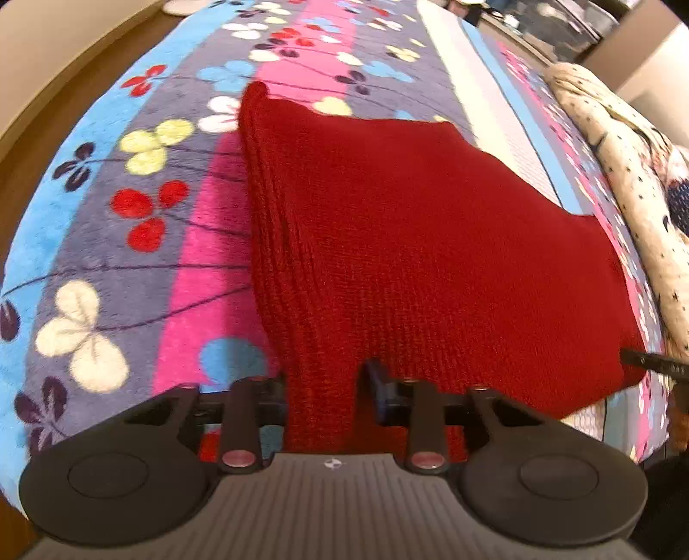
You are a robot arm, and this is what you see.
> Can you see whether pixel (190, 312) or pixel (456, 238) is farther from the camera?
pixel (456, 238)
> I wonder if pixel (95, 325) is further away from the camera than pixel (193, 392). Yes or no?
yes
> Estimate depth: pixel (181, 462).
5.4 cm
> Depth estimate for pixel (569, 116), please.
92.8 cm
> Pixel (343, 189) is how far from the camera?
20.6 cm
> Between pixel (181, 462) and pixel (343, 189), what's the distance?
18.6 cm
